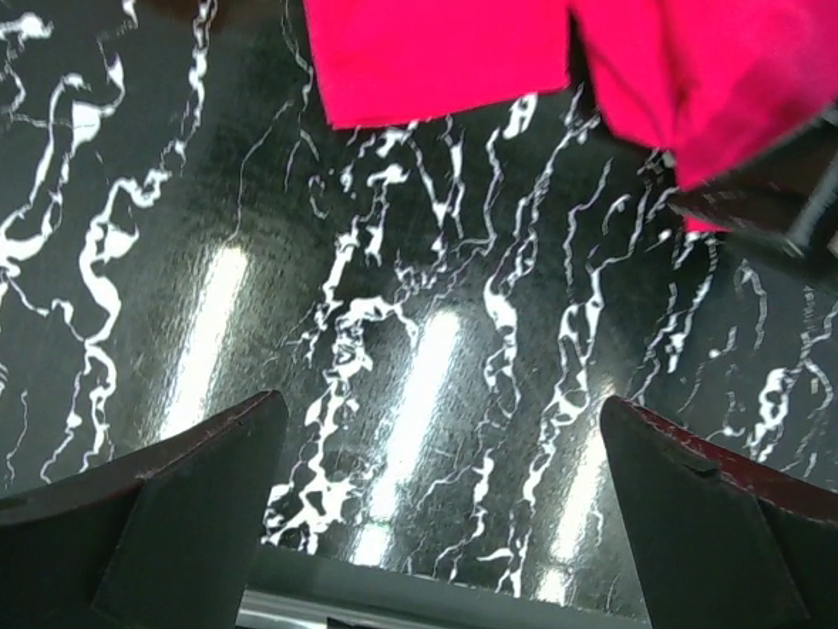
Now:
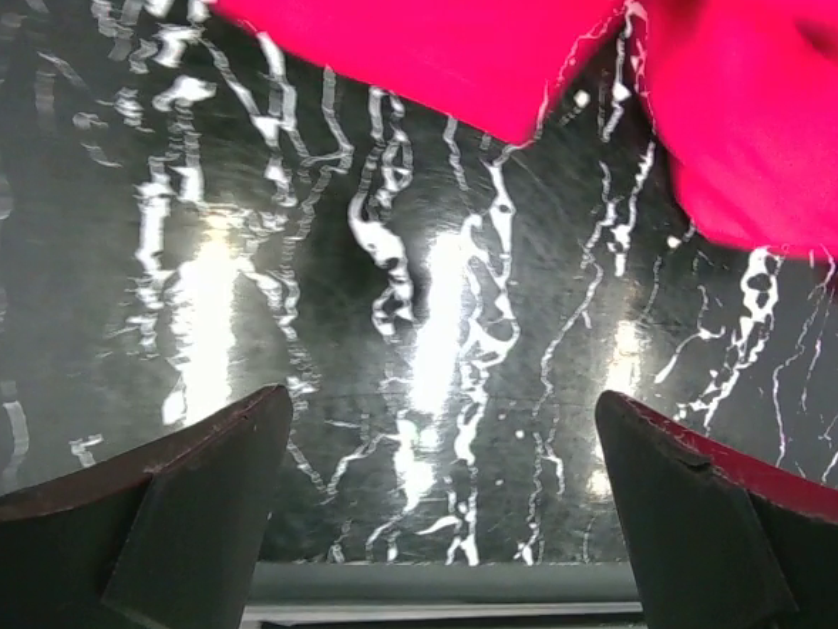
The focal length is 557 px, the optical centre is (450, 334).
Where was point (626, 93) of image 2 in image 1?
[696, 236]
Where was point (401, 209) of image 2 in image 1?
[521, 290]
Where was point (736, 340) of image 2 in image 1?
[751, 441]
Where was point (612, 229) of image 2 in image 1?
[671, 335]
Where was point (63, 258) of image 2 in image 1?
[266, 277]
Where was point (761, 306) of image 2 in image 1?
[773, 417]
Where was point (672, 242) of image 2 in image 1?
[713, 354]
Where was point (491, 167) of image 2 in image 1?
[592, 272]
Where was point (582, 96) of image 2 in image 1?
[665, 233]
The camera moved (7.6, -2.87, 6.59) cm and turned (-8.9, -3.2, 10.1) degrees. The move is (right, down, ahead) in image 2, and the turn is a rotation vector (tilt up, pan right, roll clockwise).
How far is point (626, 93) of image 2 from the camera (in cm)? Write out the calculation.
Match in image 1: (696, 236)
Lens distortion: small
Without the rotation = (696, 236) rotated by (8.9, 3.2, -10.1) degrees = (716, 91)
Shift in x = 716 − 626 = 90 px
Pixels from centre = 716 − 450 = 266 px
Depth = (focal length × move right − pixels from centre × move ahead) / shift = (557 × 7.6 − 266 × 6.59) / 90 = (4233.2 − 1752.94) / 90 = 2480.26 / 90 = 27.6 cm
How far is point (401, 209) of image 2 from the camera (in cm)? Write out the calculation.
Match in image 1: (521, 290)
Lens distortion: small
Without the rotation = (521, 290) rotated by (8.9, 3.2, -10.1) degrees = (538, 186)
Shift in x = 538 − 401 = 137 px
Pixels from centre = 538 − 450 = 88 px
Depth = (focal length × move right − pixels from centre × move ahead) / shift = (557 × 7.6 − 88 × 6.59) / 137 = (4233.2 − 579.92) / 137 = 3653.28 / 137 = 26.7 cm
